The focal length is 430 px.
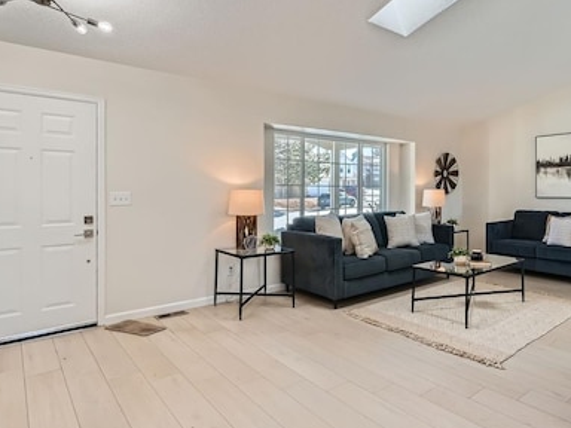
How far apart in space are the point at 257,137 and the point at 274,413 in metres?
2.95

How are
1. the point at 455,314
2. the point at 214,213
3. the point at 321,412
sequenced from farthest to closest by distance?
the point at 214,213, the point at 455,314, the point at 321,412

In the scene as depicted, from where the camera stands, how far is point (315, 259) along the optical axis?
13.9 ft

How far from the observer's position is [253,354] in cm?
310

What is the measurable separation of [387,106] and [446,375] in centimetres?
365

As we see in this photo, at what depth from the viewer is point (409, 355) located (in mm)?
2906

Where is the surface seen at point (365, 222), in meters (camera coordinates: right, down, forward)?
(0.92, 0.09, 4.73)

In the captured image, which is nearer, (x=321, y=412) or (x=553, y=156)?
(x=321, y=412)

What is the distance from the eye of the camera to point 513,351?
2.83m

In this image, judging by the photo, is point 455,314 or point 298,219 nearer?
point 455,314

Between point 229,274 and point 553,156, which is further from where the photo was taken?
point 553,156

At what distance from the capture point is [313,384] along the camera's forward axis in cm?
258

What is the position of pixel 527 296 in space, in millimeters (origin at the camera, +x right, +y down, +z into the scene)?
(2522, 862, 4163)

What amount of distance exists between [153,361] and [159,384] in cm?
37

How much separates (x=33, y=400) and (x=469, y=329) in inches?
115

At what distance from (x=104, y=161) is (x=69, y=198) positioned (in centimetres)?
40

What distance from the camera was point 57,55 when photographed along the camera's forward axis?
361 cm

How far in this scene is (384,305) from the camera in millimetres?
4117

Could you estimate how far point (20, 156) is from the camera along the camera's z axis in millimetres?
3542

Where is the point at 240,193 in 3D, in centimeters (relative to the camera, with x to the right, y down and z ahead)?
(-40, -20, 420)

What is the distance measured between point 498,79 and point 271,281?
3600 mm

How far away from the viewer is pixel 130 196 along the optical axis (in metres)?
3.95

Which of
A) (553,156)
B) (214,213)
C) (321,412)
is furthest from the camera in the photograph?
(553,156)
